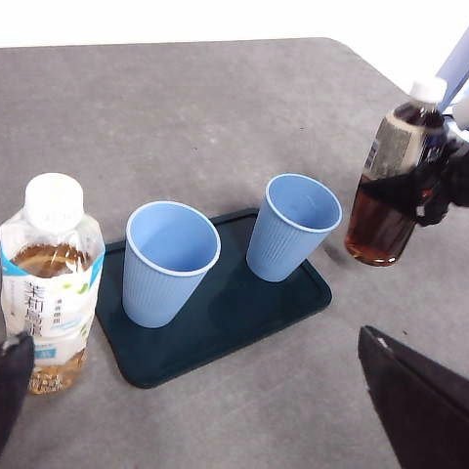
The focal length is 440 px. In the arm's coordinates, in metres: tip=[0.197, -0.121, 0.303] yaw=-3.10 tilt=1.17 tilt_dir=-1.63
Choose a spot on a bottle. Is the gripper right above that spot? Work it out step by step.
Bottle: at (380, 231)
Where the gripper would land: below the image
Offset right in the image: about 0.260 m
Offset up in the image: about 0.304 m
Image right, in the arm's axes = (cos(yaw), sin(yaw)) = (cos(-3.10), sin(-3.10)) = (-0.999, -0.042)
Image up, in the arm's axes = (-sin(yaw), cos(yaw)) = (0.042, -0.999)
Move = offset right * image right + offset up * image up = 0.260 * (-0.999, -0.042) + 0.304 * (0.042, -0.999) = (-0.247, -0.315) m
New position = tip + move = (0.197, -0.121) + (-0.247, -0.315) = (-0.050, -0.436) m
Distance to move = sqrt((-0.247)^2 + (-0.315)^2) = 0.400 m
Lined up (within 0.02 m)? 0.400 >= 0.02, so no
